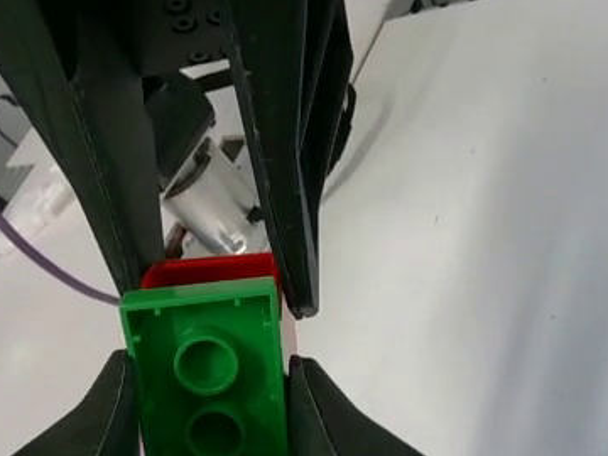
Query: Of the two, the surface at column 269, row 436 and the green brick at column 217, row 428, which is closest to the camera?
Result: The surface at column 269, row 436.
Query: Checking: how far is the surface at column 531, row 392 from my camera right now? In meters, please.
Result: Approx. 0.360 m.
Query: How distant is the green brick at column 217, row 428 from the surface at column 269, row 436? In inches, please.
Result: Approx. 1.8 in.
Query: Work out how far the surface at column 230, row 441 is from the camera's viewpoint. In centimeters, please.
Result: Approx. 13.8 cm.
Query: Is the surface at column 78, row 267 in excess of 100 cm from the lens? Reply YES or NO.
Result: NO.
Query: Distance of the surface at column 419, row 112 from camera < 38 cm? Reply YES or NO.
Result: NO.
